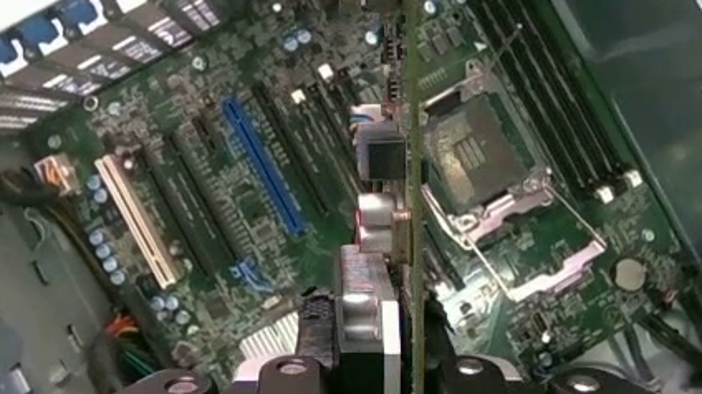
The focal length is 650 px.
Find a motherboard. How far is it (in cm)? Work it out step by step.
Position in the image: (217, 172)
Endpoints: (114, 285), (587, 75)
Size in the image = sqrt((587 - 114)**2 + (285 - 75)**2) = 518 px
True size ~ 31.9 cm
Depth = focal length * true size / size in the image = 650 * 31.9 / 518 = 40.0 cm
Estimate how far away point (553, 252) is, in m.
0.406
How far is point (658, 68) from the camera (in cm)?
33.1
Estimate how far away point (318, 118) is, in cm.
40.2
